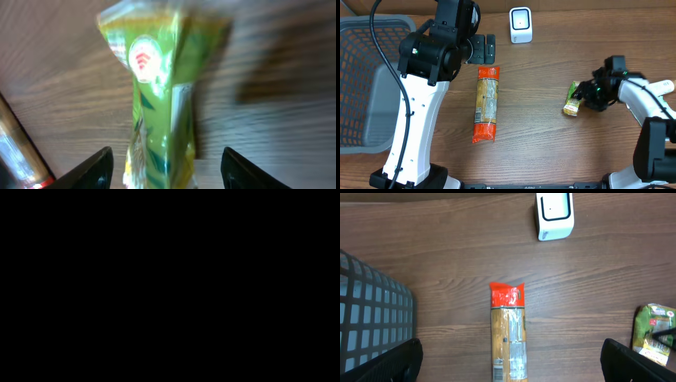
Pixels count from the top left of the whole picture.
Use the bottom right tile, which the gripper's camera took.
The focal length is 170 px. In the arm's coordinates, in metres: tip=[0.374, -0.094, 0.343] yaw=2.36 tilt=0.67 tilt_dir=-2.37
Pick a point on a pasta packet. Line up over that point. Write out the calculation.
Pasta packet: at (509, 335)
Going straight down, the gripper lands at: (507, 331)
Gap right in the picture ≈ 0.005 m
Gap up in the picture ≈ -0.008 m
Picture right, in the arm's axes = (cos(yaw), sin(yaw)) = (cos(2.36), sin(2.36)) = (-0.710, 0.704)
Picture up, in the arm's axes = (-sin(yaw), cos(yaw)) = (-0.704, -0.710)
Move = gap right · picture right + gap up · picture up = 0.005 · (-0.710, 0.704) + (-0.008) · (-0.704, -0.710) = (0.002, 0.009) m
New position = tip + move = (0.374, -0.094) + (0.002, 0.009) = (0.376, -0.085) m
Length of the move = √(0.002² + 0.009²) = 0.009 m
Already lined up (within 0.02 m)? 0.009 < 0.02, so yes
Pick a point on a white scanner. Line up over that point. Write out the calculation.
White scanner: at (554, 215)
Going straight down, the gripper lands at: (507, 331)
Gap right in the picture ≈ 0.118 m
Gap up in the picture ≈ 0.286 m
Picture right, in the arm's axes = (cos(yaw), sin(yaw)) = (cos(2.36), sin(2.36)) = (-0.710, 0.704)
Picture up, in the arm's axes = (-sin(yaw), cos(yaw)) = (-0.704, -0.710)
Move = gap right · picture right + gap up · picture up = 0.118 · (-0.710, 0.704) + 0.286 · (-0.704, -0.710) = (-0.285, -0.120) m
New position = tip + move = (0.374, -0.094) + (-0.285, -0.120) = (0.089, -0.214) m
Length of the move = √((-0.285)² + (-0.120)²) = 0.309 m
Already lined up (within 0.02 m)? 0.309 ≥ 0.02, so no
